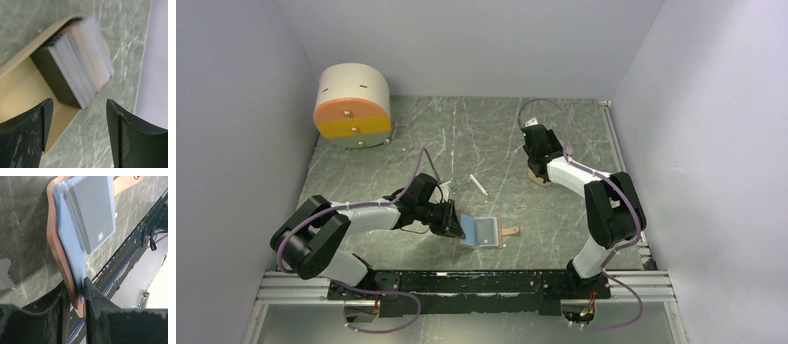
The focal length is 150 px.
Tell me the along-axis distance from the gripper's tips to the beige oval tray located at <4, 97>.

2.1 centimeters

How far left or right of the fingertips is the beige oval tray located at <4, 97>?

Left 9.1 centimeters

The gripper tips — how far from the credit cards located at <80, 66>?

4.7 centimeters

